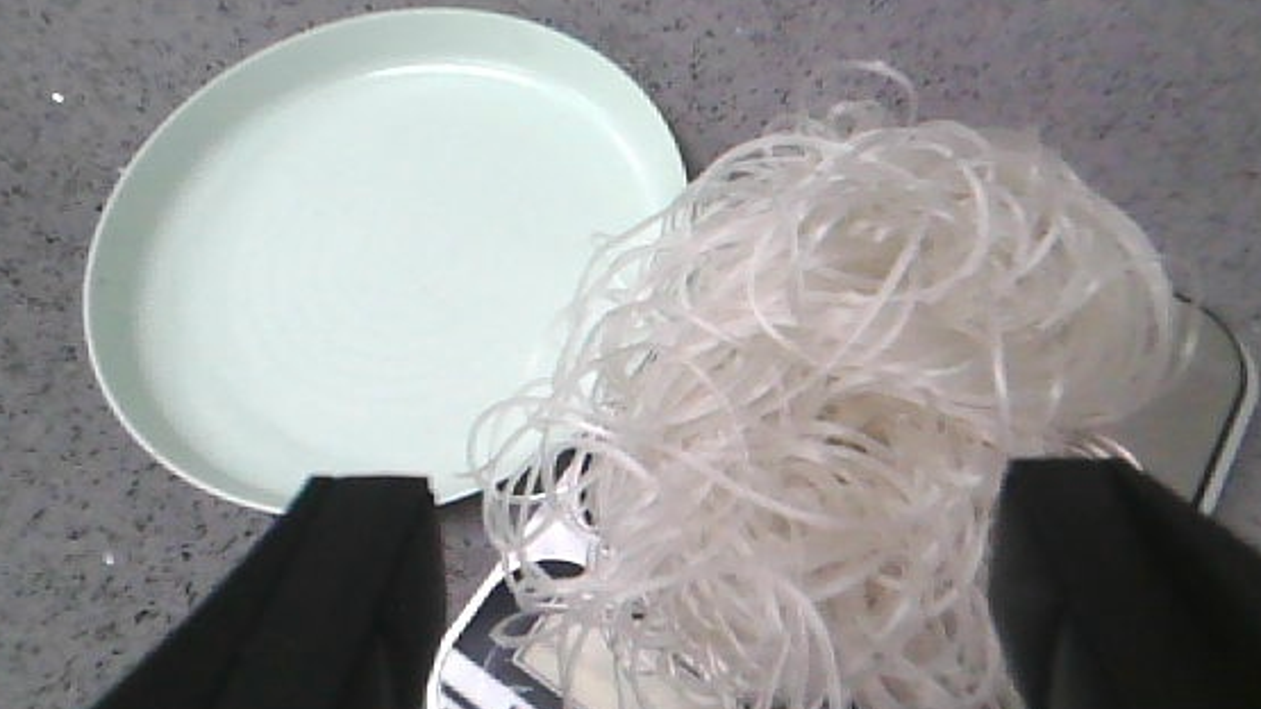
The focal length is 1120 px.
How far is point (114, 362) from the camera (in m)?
0.327
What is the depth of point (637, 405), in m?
0.250
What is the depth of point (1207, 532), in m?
0.089
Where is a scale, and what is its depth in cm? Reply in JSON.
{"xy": [496, 707], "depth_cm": 27.3}
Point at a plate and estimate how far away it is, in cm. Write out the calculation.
Location: (339, 257)
Edges: (194, 482), (514, 18)
Span in the image = sqrt((514 - 194)**2 + (482 - 18)**2) = 564 px
Real span ~ 18.4 cm
Depth = focal length * real span / span in the image = 1120 * 18.4 / 564 = 36.5 cm
